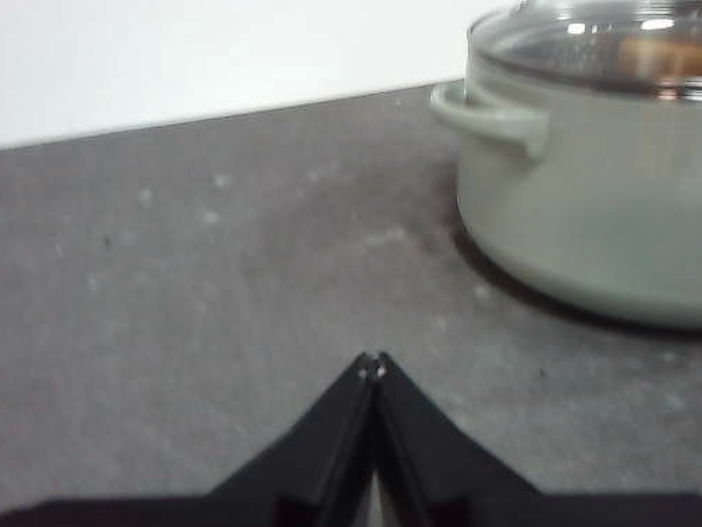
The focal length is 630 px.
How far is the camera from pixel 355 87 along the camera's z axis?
2.531ft

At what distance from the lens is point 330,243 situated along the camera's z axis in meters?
0.450

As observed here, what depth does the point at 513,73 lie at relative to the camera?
1.026 ft

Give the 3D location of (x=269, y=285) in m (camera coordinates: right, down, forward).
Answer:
(-0.052, 0.014, 0.409)

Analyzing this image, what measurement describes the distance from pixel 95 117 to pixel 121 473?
51.2 centimetres

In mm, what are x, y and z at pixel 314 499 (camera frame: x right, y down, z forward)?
(-4, 28, 77)

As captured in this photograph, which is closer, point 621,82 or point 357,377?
point 357,377

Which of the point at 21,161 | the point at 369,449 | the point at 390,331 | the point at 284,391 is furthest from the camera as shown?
the point at 21,161

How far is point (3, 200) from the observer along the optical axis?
55.2 cm

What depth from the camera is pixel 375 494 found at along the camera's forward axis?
9.64 inches

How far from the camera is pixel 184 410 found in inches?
12.48

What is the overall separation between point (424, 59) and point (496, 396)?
22.49 inches

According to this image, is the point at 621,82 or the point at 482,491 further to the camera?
the point at 621,82

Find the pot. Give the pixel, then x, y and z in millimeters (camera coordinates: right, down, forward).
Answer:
(627,209), at (130, -25, 294)

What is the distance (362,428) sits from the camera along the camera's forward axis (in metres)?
0.109

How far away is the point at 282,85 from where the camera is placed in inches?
29.23

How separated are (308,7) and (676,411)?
0.584m

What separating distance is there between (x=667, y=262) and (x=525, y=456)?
0.377 feet
